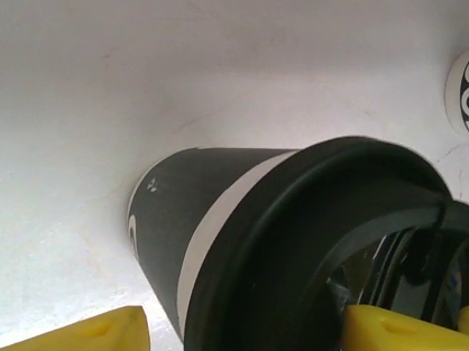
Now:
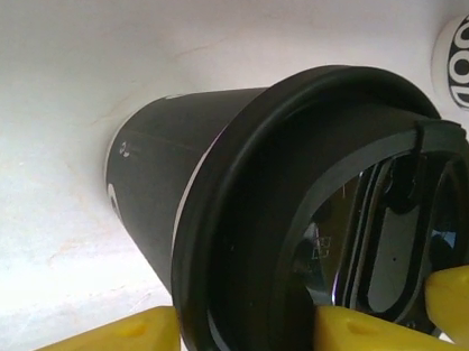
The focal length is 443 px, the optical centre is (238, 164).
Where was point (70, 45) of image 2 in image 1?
[80, 130]
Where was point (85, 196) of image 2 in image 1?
[103, 265]
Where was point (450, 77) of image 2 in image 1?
[464, 113]
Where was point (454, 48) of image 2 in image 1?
[465, 84]
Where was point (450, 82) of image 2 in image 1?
[464, 117]
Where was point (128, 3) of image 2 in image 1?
[131, 85]
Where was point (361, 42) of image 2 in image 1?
[367, 88]
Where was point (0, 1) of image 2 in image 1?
[15, 100]
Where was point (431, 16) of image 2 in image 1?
[439, 53]
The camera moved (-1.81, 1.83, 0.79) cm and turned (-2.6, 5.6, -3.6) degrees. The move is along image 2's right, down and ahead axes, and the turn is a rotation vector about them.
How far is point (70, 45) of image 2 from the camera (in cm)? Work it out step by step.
In image 1: (80, 130)
Lens distortion: small
With the camera's turn undone = (80, 130) rotated by (2.6, -5.6, 3.6) degrees = (32, 96)
Shift in y = 96 - 45 = 51 px
Pixels from centre = 96 - 164 = -68 px
Depth = (focal length * move down - pixels from centre * move ahead) / shift = (443 * 1.83 - (-68) * 0.79) / 51 = (810.69 - (-53.72)) / 51 = 864.41 / 51 = 16.9 cm
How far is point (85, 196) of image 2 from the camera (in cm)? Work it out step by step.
In image 1: (103, 265)
Lens distortion: small
With the camera's turn undone = (103, 265) rotated by (2.6, -5.6, 3.6) degrees = (50, 237)
Shift in y = 237 - 196 = 41 px
Pixels from centre = 237 - 164 = 73 px
Depth = (focal length * move down - pixels from centre * move ahead) / shift = (443 * 1.83 - 73 * 0.79) / 41 = (810.69 - 57.67) / 41 = 753.02 / 41 = 18.4 cm
